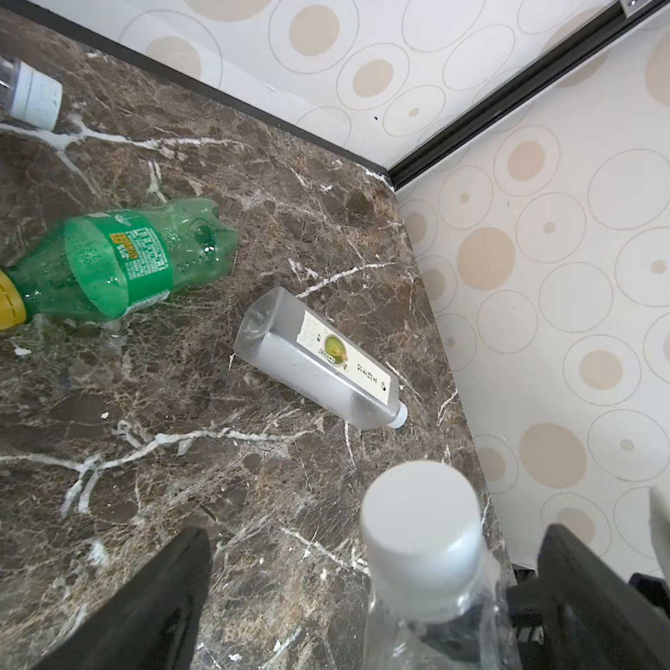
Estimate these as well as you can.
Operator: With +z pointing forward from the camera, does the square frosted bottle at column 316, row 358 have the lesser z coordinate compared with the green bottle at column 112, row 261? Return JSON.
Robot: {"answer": "no"}
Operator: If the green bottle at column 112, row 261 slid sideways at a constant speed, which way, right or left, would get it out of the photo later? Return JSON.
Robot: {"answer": "right"}
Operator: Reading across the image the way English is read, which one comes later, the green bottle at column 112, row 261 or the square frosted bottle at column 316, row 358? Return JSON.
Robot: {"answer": "the square frosted bottle"}
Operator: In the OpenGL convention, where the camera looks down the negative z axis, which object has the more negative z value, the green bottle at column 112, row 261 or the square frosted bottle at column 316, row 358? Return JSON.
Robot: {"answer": "the square frosted bottle"}
